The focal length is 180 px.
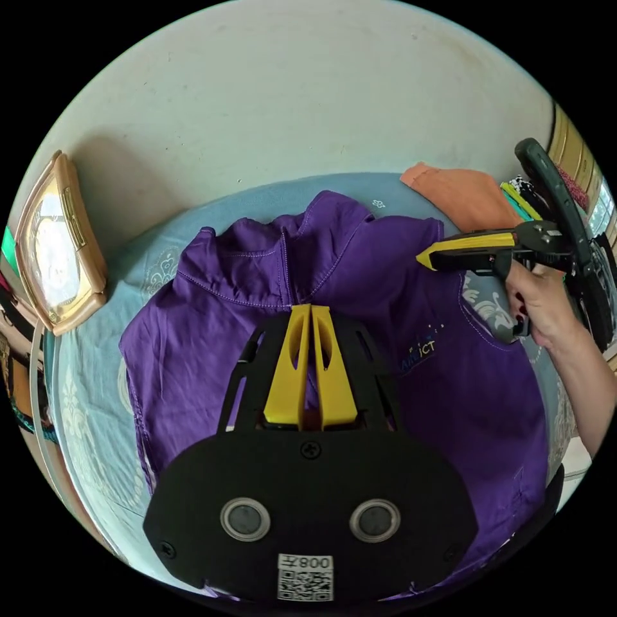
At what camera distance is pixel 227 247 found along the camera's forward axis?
23.3 cm

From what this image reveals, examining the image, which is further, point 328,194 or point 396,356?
point 328,194

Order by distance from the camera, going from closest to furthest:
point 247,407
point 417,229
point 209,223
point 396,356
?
point 247,407
point 396,356
point 417,229
point 209,223

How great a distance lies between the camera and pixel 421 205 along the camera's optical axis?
0.32 meters

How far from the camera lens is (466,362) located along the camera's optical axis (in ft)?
0.63

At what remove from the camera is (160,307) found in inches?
7.58

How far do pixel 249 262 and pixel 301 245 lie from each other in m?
0.07

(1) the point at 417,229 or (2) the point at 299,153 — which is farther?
(2) the point at 299,153

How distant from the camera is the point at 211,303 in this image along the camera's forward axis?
0.684ft

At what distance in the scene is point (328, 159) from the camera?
0.36 meters

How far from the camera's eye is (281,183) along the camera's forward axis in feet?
1.14

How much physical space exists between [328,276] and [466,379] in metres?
0.24

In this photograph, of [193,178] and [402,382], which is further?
[193,178]

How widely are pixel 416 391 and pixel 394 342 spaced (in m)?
0.07

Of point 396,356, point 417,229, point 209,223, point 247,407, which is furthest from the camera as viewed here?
point 209,223

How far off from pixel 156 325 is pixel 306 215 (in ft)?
0.88

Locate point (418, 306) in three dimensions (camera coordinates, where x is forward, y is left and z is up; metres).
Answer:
(0.194, -0.128, 0.011)

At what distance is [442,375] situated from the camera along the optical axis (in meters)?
0.19

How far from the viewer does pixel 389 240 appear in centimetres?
22.2

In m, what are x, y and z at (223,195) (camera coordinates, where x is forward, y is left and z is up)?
(0.362, 0.220, 0.298)

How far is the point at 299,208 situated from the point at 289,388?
1.067ft

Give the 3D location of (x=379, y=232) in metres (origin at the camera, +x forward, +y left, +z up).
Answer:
(0.224, -0.094, 0.114)

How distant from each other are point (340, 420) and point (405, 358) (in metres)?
0.16
